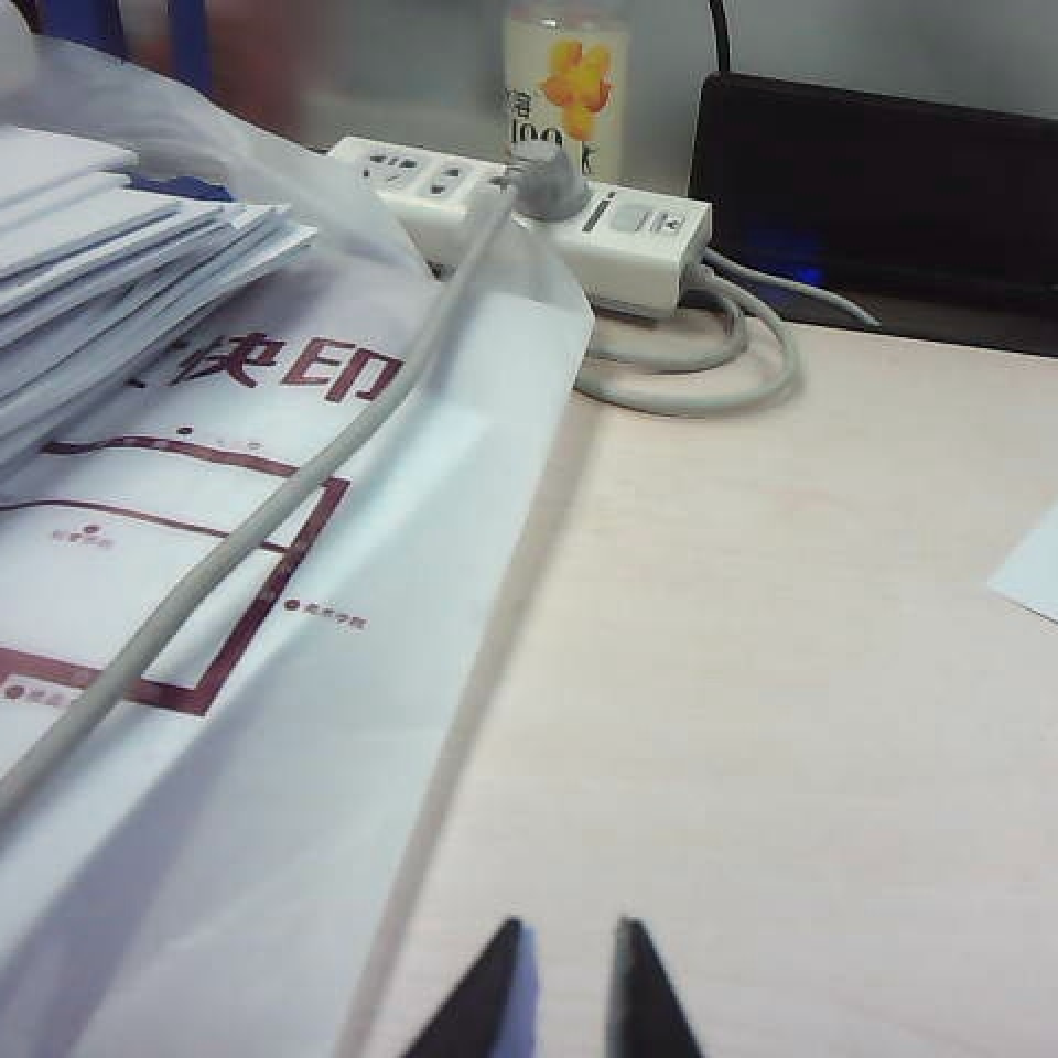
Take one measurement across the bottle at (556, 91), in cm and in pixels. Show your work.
Physical size ≈ 6.0 cm
Endpoints: (505, 91), (624, 91)
Size in pixels = 624 − 505 = 119 px
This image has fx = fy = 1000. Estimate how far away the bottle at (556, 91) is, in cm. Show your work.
Distance from the camera = focal length × physical size / size in pixels = 1000 × 6.0 / 119 = 50.4 cm
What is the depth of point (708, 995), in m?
0.22
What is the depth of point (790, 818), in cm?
26.2
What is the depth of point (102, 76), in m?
0.45
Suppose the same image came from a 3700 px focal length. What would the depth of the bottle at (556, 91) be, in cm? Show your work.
Distance from the camera = focal length × physical size / size in pixels = 3700 × 6.0 / 119 = 186.6 cm
